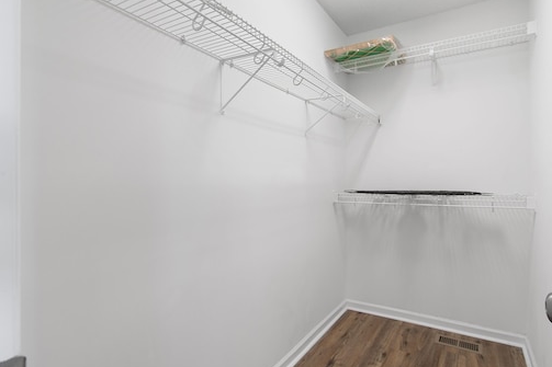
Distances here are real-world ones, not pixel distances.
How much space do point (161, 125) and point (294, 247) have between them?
1.19 m

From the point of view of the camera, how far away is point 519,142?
2.06m

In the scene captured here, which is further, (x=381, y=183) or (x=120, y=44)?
(x=381, y=183)

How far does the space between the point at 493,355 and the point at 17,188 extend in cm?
266

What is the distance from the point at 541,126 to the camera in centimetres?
162

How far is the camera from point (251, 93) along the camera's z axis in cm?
161

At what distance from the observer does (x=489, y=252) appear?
2160 millimetres

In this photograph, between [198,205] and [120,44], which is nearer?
[120,44]

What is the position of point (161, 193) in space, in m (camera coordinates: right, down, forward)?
(-0.43, 0.04, 1.15)

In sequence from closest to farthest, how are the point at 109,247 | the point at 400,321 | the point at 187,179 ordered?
the point at 109,247 < the point at 187,179 < the point at 400,321

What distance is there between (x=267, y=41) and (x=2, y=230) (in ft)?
3.47

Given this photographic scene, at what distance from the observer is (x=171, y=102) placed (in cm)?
119

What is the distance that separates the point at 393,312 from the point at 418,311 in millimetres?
205

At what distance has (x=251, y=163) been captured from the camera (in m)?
1.61

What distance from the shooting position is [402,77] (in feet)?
8.20

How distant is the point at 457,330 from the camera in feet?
7.41

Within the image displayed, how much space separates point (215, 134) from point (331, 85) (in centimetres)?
76

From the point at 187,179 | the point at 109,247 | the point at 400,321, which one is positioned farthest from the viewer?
the point at 400,321

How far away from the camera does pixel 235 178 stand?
4.91 feet

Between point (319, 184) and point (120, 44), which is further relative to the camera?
point (319, 184)

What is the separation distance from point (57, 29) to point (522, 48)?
2723 mm

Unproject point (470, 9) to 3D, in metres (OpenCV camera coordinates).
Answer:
(1.51, -1.36, 2.25)

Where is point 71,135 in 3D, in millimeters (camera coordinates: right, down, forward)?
(-598, -142, 902)
